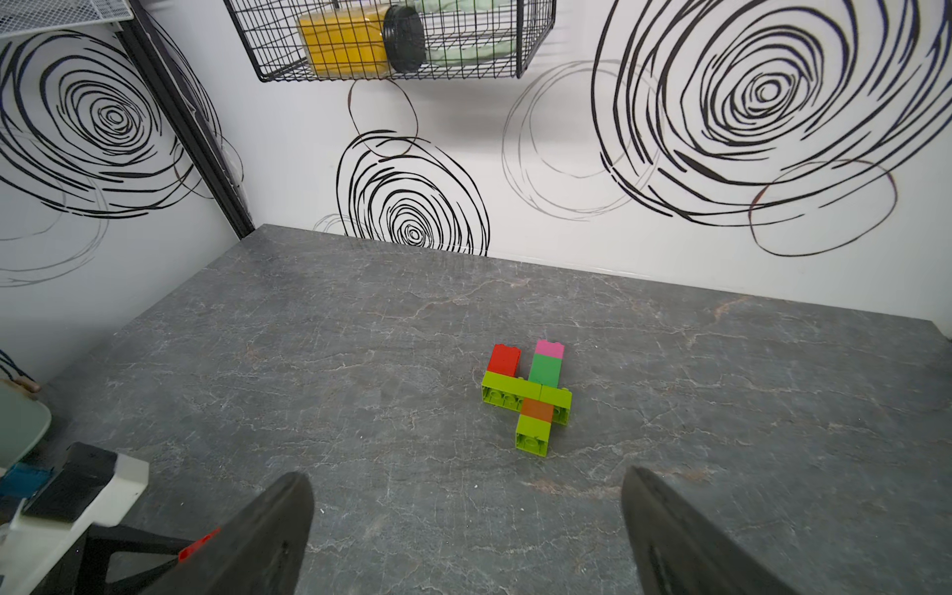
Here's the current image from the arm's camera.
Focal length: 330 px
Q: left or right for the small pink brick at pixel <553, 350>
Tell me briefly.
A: Measured against the claw, the small pink brick at pixel <553, 350> lies right.
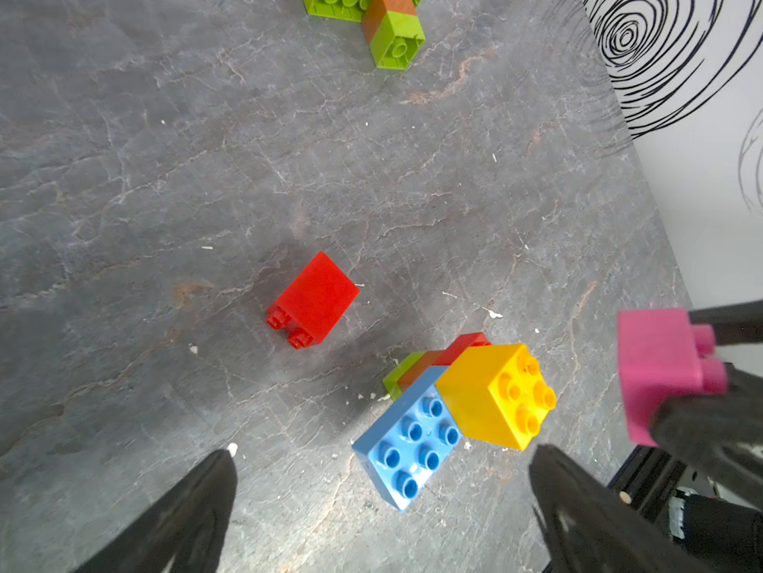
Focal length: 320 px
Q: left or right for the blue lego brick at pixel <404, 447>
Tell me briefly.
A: Measured against the claw, the blue lego brick at pixel <404, 447> lies right.
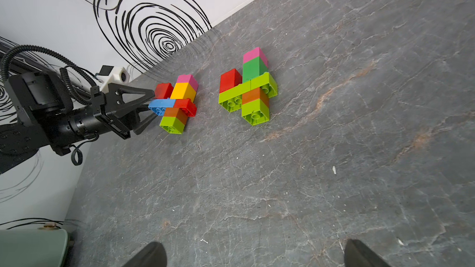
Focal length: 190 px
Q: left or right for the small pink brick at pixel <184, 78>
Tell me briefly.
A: Measured against the claw, the small pink brick at pixel <184, 78> lies left.
